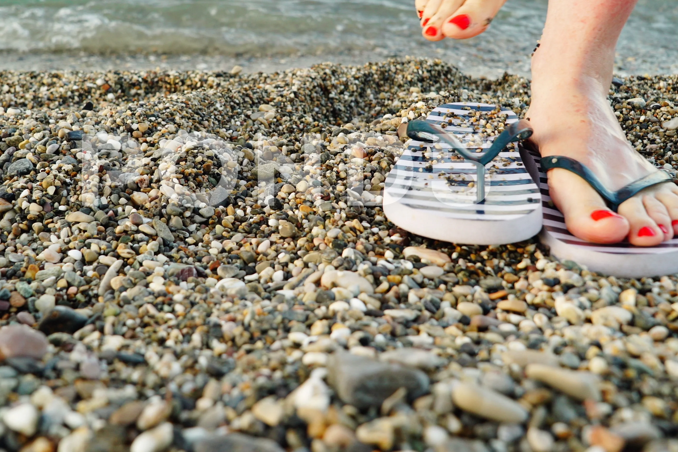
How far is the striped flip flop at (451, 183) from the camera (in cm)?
51.9
